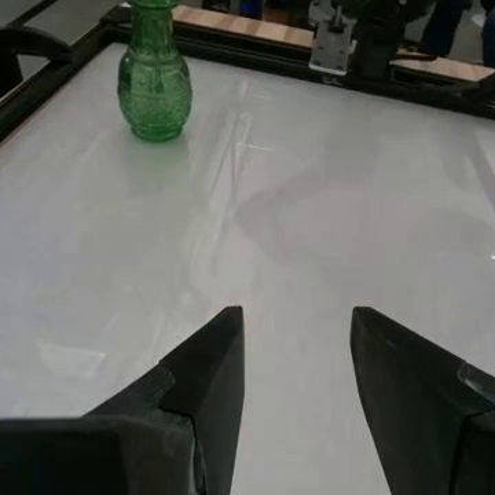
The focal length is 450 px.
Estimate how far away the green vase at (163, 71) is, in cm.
41.8
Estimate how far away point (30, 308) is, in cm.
31.3
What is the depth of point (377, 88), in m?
0.597
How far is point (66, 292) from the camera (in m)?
0.326
